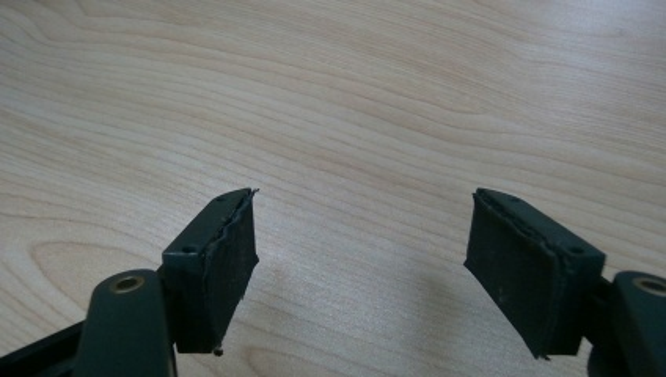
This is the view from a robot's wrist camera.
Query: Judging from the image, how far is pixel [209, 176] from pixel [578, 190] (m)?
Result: about 0.150 m
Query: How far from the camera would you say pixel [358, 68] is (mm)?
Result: about 172 mm
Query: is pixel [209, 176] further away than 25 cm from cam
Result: nope
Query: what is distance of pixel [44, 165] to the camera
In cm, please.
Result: about 14.1 cm
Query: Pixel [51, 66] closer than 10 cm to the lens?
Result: nope
